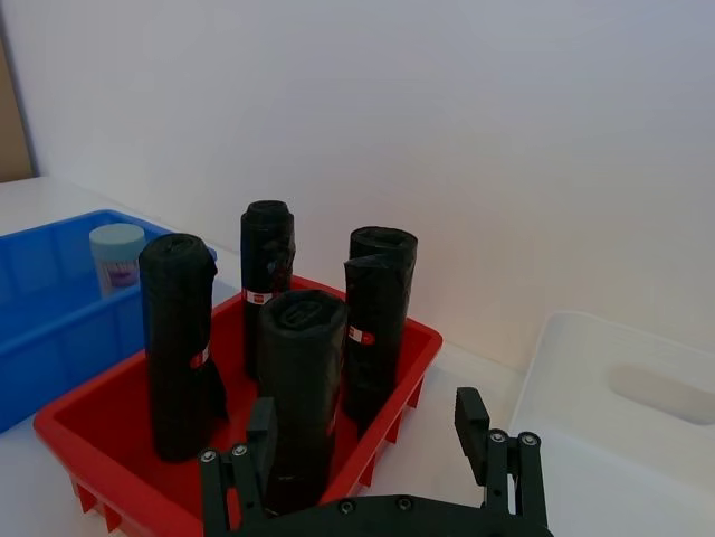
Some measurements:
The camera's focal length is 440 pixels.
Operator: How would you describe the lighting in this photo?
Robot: The lighting is soft and rather dim, leaving the dark objects with little visible detail.
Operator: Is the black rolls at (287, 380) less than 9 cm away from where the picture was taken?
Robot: no
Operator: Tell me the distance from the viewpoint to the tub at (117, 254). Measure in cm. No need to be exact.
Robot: ~42 cm
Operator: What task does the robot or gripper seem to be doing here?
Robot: Picking or sorting items in bins
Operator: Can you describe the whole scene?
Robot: A black two-fingered gripper reaches toward a white surface holding several plastic containers. A red bin holds four upright black rolls, with a blue bin and a lidded container to the left and a white bin to the right. A plain pale wall fills the background.
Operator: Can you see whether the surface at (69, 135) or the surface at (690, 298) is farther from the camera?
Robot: the surface at (69, 135)
